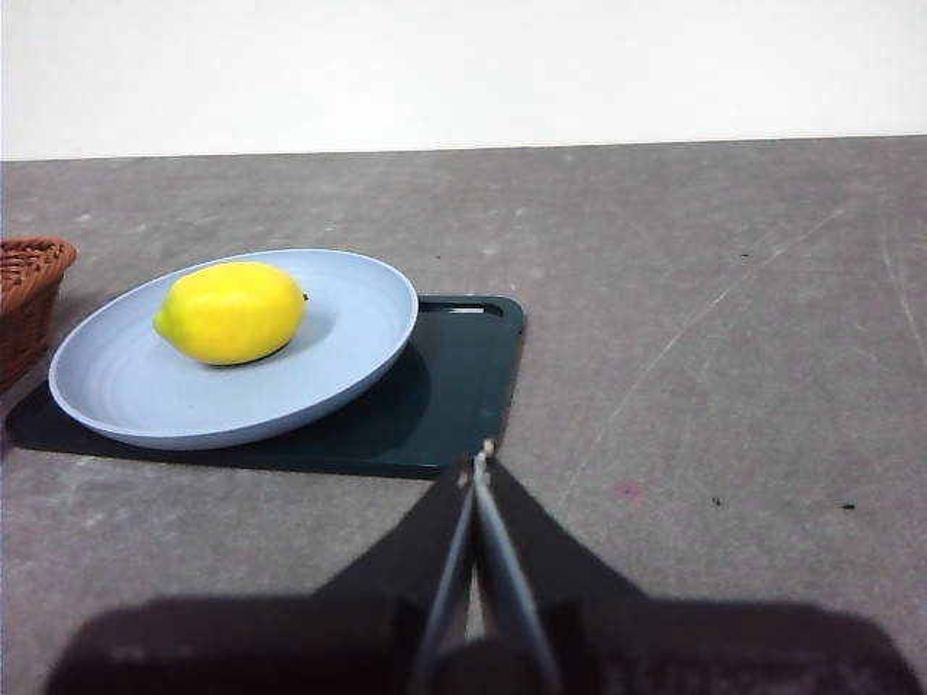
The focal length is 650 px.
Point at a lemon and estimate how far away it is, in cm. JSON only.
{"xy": [231, 313], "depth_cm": 34.1}
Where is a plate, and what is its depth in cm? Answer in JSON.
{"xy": [348, 340], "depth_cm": 38.7}
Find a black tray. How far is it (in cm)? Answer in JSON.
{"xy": [435, 384], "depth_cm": 35.5}
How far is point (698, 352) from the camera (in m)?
0.37
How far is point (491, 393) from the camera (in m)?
0.34
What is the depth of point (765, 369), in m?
0.35
